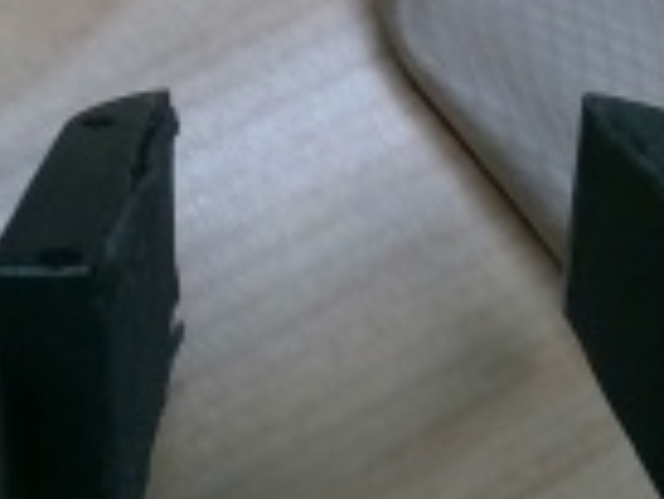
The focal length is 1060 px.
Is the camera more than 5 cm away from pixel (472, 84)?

yes

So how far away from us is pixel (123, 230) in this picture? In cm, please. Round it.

~8 cm

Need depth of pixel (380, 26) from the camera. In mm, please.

~129 mm

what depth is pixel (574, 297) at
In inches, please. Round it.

~4 in

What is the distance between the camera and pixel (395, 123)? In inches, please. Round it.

~5 in

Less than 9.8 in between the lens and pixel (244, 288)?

yes

